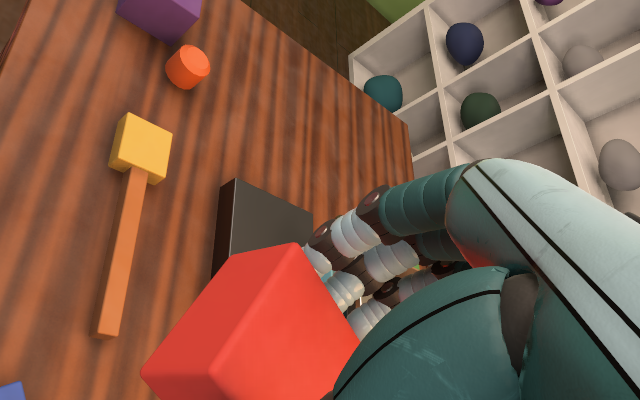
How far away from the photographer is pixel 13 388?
1.108 ft

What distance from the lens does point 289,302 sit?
14.6 cm

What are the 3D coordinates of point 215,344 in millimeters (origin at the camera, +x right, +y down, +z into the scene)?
(-26, 36, 128)

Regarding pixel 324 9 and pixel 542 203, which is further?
pixel 324 9

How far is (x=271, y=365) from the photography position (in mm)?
135

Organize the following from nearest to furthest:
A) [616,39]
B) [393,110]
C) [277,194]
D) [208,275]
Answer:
[208,275] < [277,194] < [616,39] < [393,110]

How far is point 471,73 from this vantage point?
192.3 cm

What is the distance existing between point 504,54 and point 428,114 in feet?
1.28

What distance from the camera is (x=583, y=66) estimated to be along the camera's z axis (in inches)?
65.44

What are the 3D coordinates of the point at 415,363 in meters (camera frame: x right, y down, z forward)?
(0.015, 0.025, 0.078)

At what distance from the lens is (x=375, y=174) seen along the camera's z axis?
834 millimetres

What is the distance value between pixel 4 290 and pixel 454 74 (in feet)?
6.64

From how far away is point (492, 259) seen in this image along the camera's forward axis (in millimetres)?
91

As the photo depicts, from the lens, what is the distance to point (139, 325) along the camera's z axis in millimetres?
449

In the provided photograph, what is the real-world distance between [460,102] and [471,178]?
2.06 meters

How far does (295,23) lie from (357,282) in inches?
89.26

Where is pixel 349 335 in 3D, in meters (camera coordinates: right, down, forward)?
(0.010, 0.044, 0.167)

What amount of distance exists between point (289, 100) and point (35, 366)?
47.6 centimetres

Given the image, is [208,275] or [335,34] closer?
[208,275]

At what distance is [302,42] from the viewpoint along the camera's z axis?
2266 millimetres

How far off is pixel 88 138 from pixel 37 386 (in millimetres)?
221

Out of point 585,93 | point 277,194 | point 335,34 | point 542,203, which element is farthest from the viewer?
point 335,34
